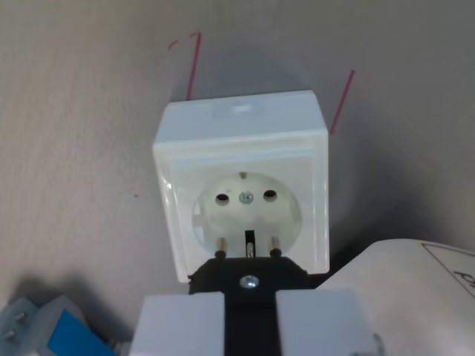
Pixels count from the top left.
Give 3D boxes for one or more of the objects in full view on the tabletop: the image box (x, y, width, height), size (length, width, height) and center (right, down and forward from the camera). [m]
- white power socket: [154, 90, 176, 193]; [0.058, 0.058, 0.051]; [0.004, 0.000, 0.183] m

